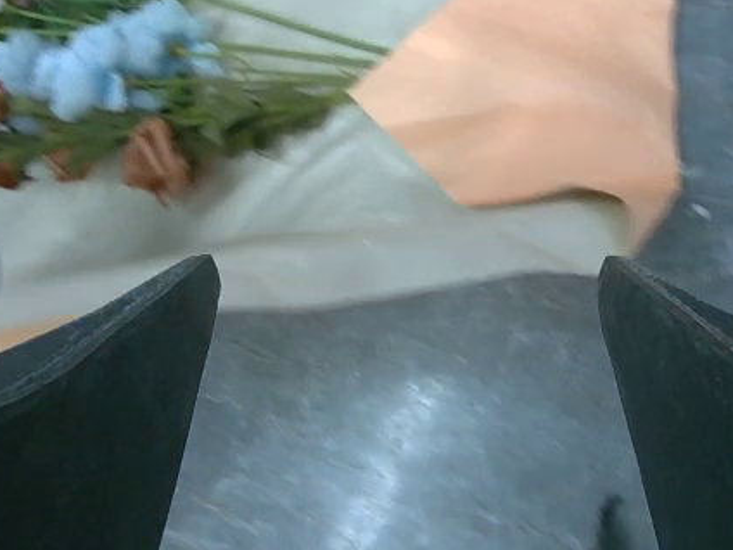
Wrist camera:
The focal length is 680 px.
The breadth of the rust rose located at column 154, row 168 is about 0.040 meters.
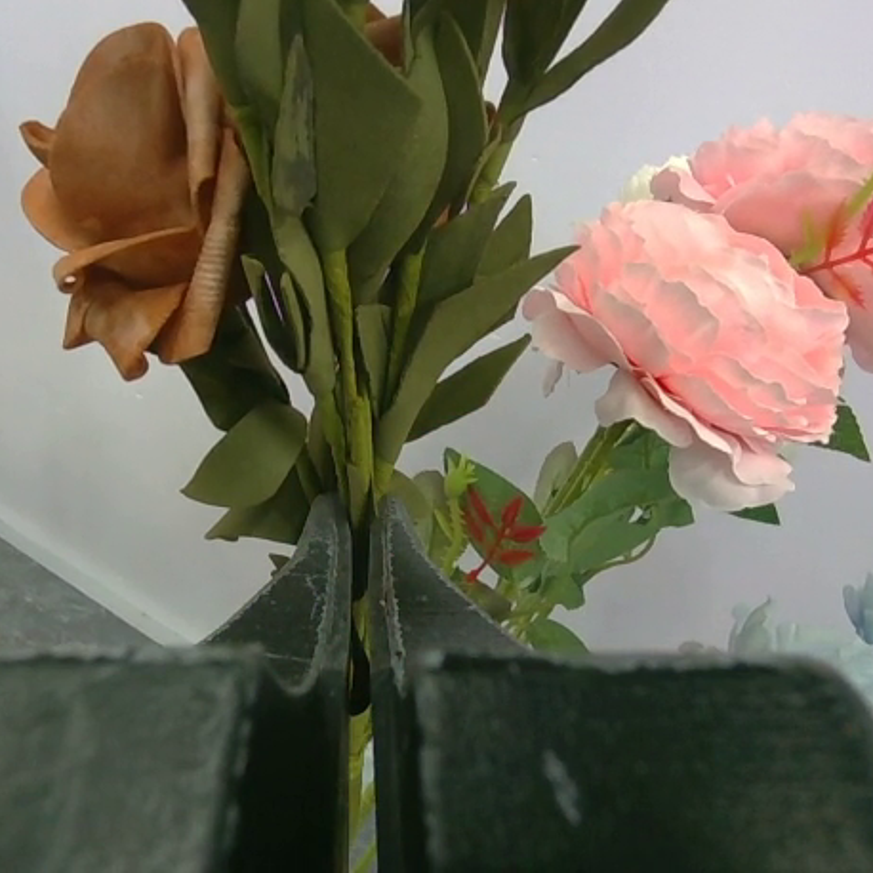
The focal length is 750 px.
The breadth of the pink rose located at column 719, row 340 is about 0.068 meters.
